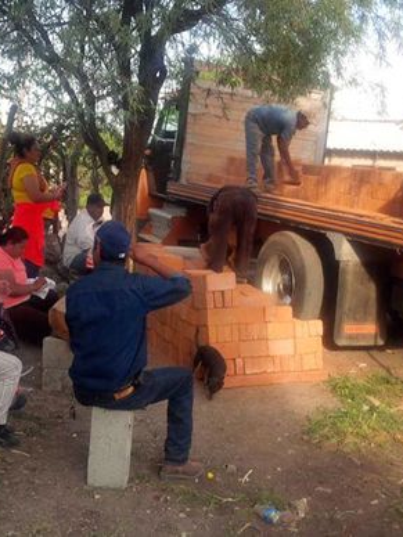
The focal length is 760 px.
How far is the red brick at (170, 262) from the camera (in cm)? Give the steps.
Endpoints: (159, 257), (184, 264)
Actual size ≈ 22.6 cm
Apparent size = √((184 - 159)² + (264 - 257)²) = 26 px
Depth = focal length × actual size / apparent size = 760 × 22.6 / 26 = 660.6 cm
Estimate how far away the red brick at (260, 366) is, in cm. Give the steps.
Endpoints: (243, 365), (273, 364)
Actual size ≈ 23.6 cm
Apparent size = √((273 - 243)² + (365 - 364)²) = 30 px
Depth = focal length × actual size / apparent size = 760 × 23.6 / 30 = 597.9 cm
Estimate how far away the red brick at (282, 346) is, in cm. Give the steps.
Endpoints: (267, 347), (295, 346)
Actual size ≈ 21.4 cm
Apparent size = √((295 - 267)² + (347 - 346)²) = 28 px
Depth = focal length × actual size / apparent size = 760 × 21.4 / 28 = 580.9 cm
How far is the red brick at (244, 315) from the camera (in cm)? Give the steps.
Endpoints: (229, 314), (264, 315)
Actual size ≈ 26.6 cm
Apparent size = √((264 - 229)² + (315 - 314)²) = 35 px
Depth = focal length × actual size / apparent size = 760 × 26.6 / 35 = 577.6 cm
